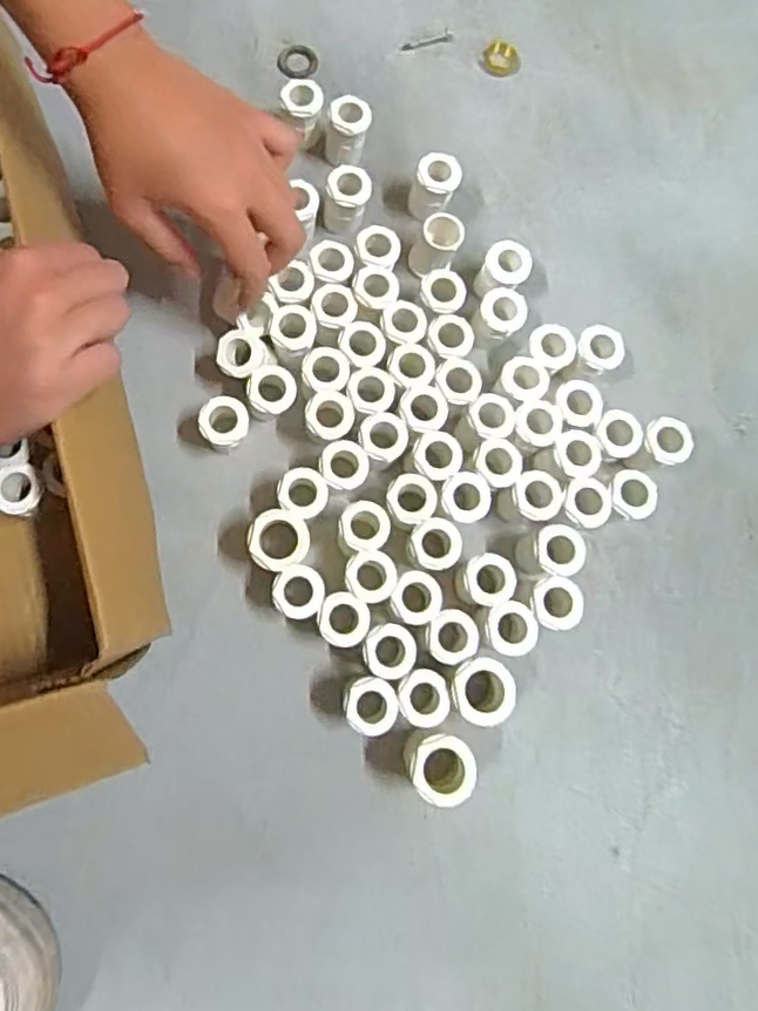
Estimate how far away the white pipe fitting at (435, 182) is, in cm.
44.4
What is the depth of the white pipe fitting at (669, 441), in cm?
41.0
